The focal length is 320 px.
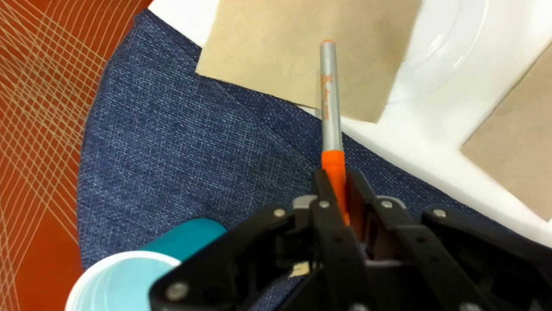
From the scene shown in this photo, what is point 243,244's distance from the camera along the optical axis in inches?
3.98

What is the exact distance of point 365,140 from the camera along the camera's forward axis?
287mm

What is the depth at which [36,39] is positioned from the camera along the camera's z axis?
1.789 ft

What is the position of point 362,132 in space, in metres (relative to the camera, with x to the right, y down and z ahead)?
(0.076, -0.021, 0.286)

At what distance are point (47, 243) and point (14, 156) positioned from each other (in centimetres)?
16.8

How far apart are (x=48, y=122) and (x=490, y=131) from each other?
0.66m

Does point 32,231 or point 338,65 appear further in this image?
point 32,231

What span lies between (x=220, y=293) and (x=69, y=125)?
59.8 centimetres

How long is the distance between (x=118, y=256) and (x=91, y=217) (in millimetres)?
147

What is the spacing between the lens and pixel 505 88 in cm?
27.3

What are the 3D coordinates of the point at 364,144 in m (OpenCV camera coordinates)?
(0.078, -0.010, 0.288)

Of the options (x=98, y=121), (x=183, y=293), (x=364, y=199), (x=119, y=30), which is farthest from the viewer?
(x=119, y=30)

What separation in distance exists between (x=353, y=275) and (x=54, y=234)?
0.67 m

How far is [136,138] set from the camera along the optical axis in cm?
29.3

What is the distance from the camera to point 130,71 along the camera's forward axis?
0.923 feet

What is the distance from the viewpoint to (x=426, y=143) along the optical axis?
0.934 feet

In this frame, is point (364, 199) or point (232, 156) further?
point (232, 156)

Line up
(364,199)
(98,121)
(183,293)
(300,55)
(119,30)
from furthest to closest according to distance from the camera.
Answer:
(119,30) > (98,121) > (300,55) > (364,199) > (183,293)

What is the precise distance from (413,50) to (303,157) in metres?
0.13

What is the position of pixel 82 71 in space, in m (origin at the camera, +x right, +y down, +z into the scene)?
(-0.341, -0.147, 0.550)

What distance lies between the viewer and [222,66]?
270 millimetres

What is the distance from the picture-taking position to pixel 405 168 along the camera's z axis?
28.9 cm
